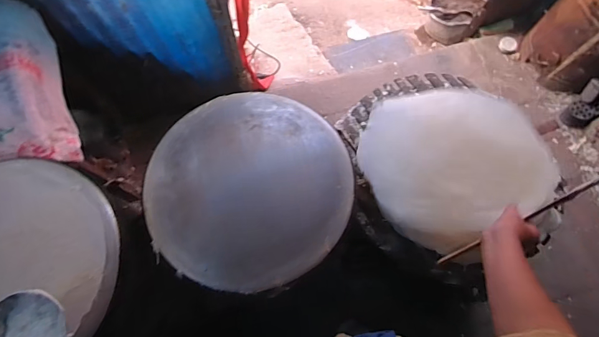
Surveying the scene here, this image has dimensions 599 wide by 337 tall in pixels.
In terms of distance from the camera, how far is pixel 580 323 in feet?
4.388

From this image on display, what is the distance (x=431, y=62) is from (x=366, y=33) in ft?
2.048

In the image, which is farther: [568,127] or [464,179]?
[568,127]

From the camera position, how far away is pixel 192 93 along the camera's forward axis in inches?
57.70

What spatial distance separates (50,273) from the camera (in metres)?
0.551

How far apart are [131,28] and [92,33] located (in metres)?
0.120

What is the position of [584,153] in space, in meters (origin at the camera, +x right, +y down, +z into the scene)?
(1.253, -0.067, 1.566)

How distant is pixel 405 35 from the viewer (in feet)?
6.653

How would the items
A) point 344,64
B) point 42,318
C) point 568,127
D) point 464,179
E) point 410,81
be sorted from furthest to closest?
point 344,64
point 568,127
point 410,81
point 464,179
point 42,318

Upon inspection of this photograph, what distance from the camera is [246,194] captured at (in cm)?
63.5

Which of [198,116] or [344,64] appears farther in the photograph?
[344,64]

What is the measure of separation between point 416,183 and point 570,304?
1170mm

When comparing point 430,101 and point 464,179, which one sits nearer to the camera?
point 464,179

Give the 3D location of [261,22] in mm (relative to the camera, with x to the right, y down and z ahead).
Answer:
(-215, -833, 2030)

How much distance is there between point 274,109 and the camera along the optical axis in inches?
27.91

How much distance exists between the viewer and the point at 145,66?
1.316 m

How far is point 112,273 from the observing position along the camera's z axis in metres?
0.567

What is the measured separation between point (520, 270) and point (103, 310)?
2.046 feet

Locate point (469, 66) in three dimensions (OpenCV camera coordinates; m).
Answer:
(0.798, -0.479, 1.674)

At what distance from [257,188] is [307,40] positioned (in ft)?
4.998

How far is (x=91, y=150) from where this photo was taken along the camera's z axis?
1.358 meters

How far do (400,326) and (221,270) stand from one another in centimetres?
90.0

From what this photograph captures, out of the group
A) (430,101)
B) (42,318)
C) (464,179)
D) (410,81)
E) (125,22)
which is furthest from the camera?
(125,22)
